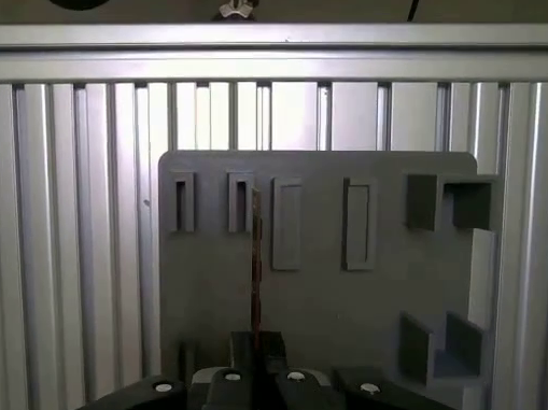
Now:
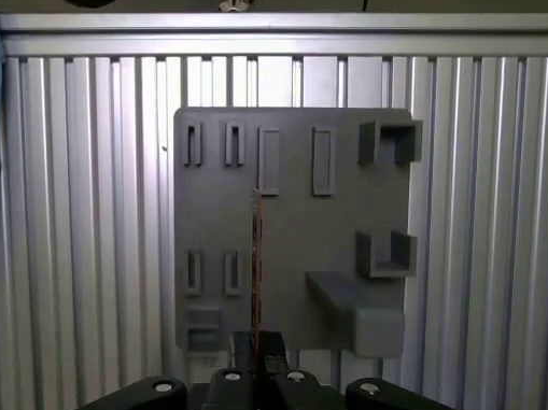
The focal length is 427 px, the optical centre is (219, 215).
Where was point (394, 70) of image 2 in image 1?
[453, 100]
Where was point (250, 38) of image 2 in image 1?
[261, 57]
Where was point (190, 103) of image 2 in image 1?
[180, 145]
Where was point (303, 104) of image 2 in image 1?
[331, 146]
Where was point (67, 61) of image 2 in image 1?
[16, 89]
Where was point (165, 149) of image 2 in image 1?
[147, 203]
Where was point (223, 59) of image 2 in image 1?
[224, 85]
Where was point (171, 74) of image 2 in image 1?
[155, 105]
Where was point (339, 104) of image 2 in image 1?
[379, 145]
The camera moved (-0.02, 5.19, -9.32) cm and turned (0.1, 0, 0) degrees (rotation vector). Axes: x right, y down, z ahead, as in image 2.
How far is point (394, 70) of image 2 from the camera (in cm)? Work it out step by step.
Match in image 1: (453, 100)
Lens distortion: small
Without the rotation = (453, 100) rotated by (-0.1, 0, 0) degrees = (453, 101)
Disparity in x = 453 - 394 = 59 px
Pixels from centre = 453 - 219 = 234 px
Depth = (focal length * move right - pixels from centre * move ahead) / disparity = (427 * (-0.02) - 234 * (-9.32)) / 59 = (-8.54 - (-2180.88)) / 59 = 2172.34 / 59 = 36.8 cm
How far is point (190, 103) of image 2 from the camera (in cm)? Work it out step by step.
Match in image 1: (180, 145)
Lens distortion: small
Without the rotation = (180, 145) rotated by (-0.1, 0, 0) degrees = (180, 146)
Disparity in y = 146 - 103 = 43 px
Pixels from centre = 146 - 215 = -69 px
Depth = (focal length * move down - pixels from centre * move ahead) / disparity = (427 * 5.19 - (-69) * (-9.32)) / 43 = (2216.13 - 643.08) / 43 = 1573.05 / 43 = 36.6 cm
